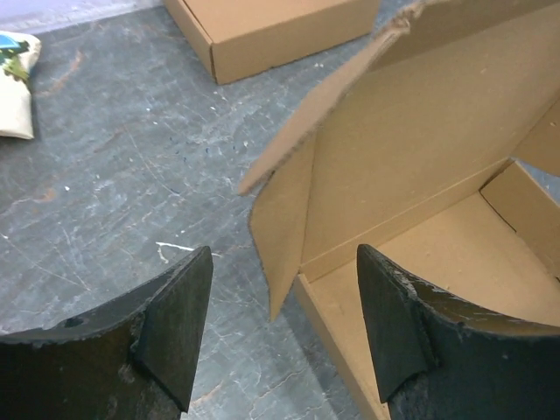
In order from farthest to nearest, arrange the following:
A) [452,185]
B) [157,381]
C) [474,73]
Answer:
1. [452,185]
2. [474,73]
3. [157,381]

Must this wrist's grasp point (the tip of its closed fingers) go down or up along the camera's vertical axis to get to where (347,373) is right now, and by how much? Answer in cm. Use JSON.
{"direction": "down", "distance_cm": 10.9}

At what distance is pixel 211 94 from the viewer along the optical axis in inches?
17.32

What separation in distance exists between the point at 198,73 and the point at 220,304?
30.6cm

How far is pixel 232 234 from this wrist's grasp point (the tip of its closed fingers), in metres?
0.21

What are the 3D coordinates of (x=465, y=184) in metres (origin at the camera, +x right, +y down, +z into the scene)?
(0.181, -0.025, 0.340)

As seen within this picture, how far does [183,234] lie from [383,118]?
0.25 m

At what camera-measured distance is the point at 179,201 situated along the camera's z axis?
36.9cm

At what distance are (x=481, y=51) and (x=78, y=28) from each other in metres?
0.53

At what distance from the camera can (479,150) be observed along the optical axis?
280 mm

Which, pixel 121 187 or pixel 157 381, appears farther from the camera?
pixel 121 187

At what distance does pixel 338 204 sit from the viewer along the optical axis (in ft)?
0.76

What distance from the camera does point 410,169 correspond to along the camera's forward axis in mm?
244

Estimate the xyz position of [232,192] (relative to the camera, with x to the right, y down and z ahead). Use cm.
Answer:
(-5.9, -1.8, 37.9)

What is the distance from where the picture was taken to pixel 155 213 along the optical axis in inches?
14.20

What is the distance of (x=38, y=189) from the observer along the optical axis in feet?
1.19

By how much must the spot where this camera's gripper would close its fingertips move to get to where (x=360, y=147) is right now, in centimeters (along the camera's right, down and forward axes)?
(4.4, -5.3, 3.9)

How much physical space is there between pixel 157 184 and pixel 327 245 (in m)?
0.21

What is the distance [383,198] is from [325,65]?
11.50 inches

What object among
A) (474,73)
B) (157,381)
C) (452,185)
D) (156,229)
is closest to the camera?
(157,381)

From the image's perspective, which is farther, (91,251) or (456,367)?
(91,251)

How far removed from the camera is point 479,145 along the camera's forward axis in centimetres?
27.0

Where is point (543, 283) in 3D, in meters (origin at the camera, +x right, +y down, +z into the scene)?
(0.271, 0.077, 0.354)

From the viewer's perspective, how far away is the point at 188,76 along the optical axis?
451mm

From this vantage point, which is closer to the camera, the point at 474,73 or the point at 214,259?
the point at 474,73

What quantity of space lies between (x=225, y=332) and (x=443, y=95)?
0.850 feet

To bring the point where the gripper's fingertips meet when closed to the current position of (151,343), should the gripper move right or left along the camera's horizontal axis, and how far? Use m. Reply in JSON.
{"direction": "left", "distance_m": 0.030}
